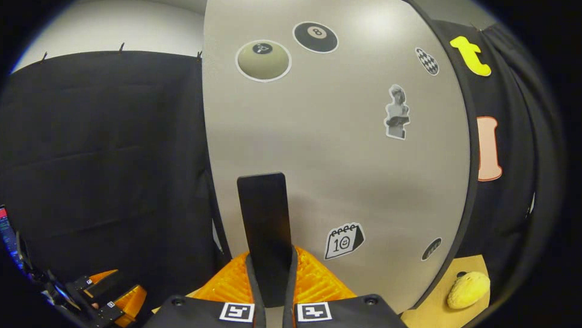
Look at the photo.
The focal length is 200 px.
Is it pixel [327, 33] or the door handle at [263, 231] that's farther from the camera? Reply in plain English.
Pixel [327, 33] lies farther out.
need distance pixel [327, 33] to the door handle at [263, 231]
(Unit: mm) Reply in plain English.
Roughly 221 millimeters in a straight line.
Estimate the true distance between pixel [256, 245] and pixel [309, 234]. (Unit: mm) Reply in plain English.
The distance is about 64 millimeters.
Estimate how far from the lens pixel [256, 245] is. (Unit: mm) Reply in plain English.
It's roughly 118 millimeters from the lens.
